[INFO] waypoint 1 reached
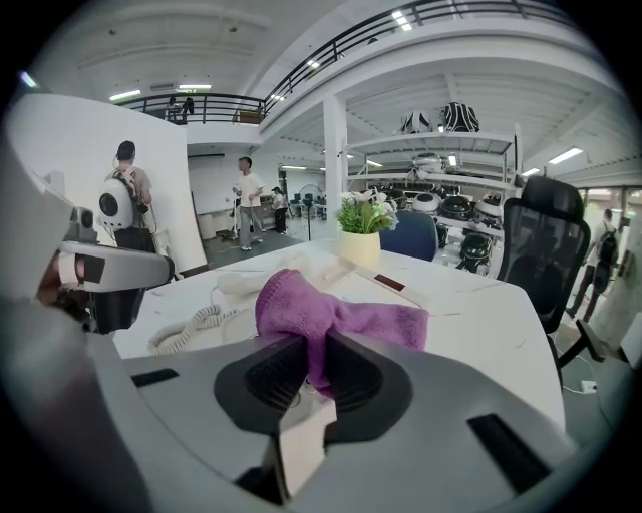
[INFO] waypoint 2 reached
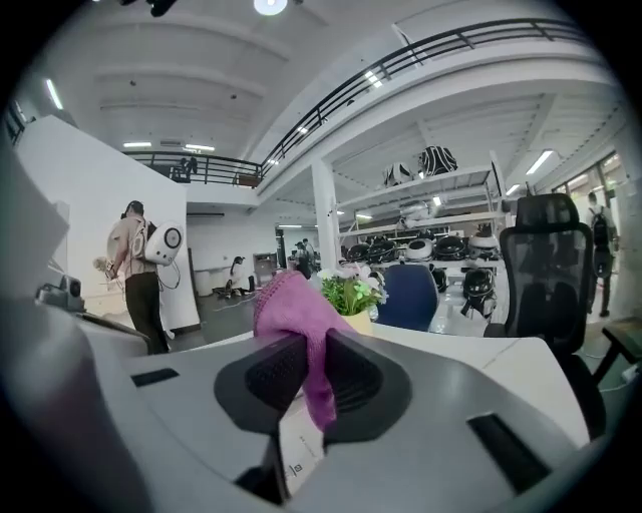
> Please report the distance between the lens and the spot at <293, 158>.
8.2 ft
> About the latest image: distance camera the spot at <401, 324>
2.8 ft
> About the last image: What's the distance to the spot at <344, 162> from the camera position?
8.7 ft
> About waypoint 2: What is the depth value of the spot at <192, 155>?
9.7 ft
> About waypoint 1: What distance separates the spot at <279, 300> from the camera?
0.3 ft
